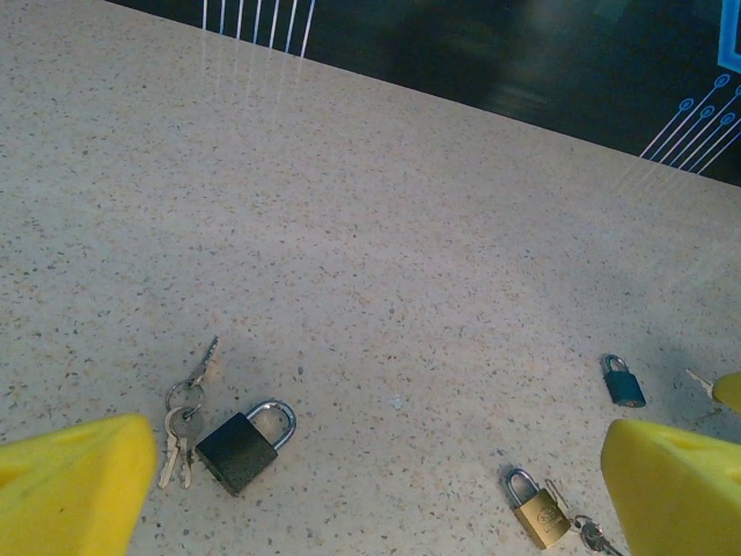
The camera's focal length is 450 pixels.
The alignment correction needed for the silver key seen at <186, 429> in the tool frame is 99 millimeters to the left and 105 millimeters down.
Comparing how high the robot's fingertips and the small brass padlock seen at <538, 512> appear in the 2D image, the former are higher.
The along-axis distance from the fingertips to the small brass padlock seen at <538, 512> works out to 103 millimeters.
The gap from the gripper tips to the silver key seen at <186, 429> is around 178 millimeters.
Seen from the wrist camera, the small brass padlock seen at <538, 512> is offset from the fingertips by 94 millimeters to the right.
